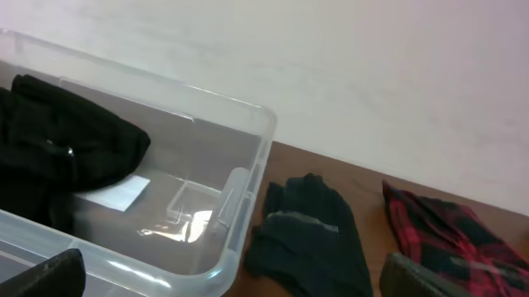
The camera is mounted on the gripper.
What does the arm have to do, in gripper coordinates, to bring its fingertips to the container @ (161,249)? 0.073 m left, 0.134 m down, 0.171 m forward.
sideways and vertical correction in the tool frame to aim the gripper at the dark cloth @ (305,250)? 0.076 m right, 0.140 m down.
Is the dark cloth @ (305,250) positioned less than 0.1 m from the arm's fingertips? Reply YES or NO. NO.
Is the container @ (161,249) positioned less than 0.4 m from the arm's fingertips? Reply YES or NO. YES.
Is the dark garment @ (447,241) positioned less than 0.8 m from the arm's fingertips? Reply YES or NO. YES.
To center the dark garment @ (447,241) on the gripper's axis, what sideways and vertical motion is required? 0.278 m right, 0.179 m down.
